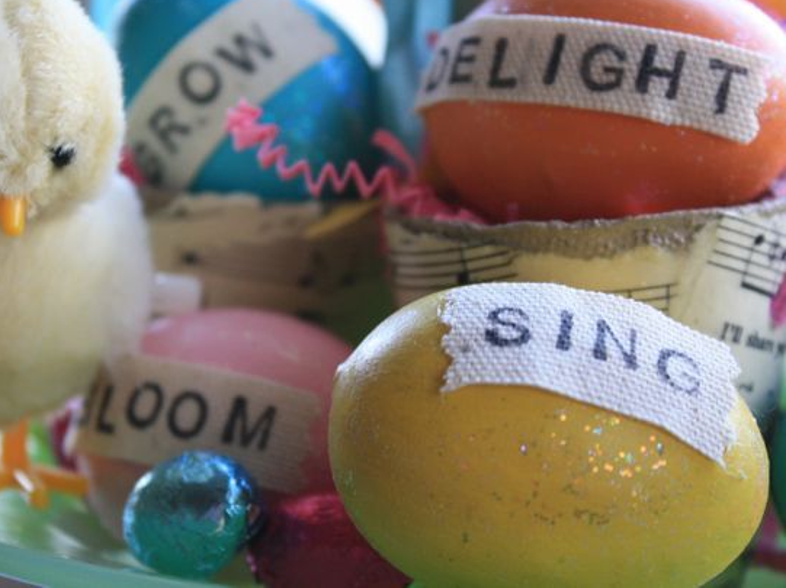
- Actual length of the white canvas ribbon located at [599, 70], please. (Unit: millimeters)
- Around 47 millimeters long.
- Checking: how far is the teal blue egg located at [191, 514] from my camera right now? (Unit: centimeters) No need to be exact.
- The depth is 23 centimeters.
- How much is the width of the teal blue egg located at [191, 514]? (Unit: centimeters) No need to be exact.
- It's about 2 centimeters across.
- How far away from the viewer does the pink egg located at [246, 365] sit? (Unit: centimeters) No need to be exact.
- 26 centimeters from the camera.
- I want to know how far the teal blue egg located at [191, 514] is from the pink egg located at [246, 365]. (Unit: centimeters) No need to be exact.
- roughly 4 centimeters
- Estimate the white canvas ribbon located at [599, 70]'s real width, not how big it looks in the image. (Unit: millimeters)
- Maybe 12 millimeters.
